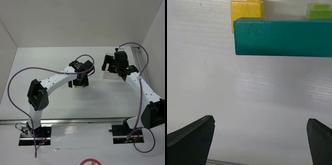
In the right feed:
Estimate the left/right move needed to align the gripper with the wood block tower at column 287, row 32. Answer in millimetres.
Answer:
right: 20mm
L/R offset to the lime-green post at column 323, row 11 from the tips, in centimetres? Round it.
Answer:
right: 5cm
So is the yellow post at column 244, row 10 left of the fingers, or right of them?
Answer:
left
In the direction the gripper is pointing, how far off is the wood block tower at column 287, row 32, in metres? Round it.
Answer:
0.04m
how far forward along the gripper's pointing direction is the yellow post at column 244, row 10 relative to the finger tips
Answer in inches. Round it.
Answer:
3in
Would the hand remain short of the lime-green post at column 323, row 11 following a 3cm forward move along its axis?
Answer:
yes
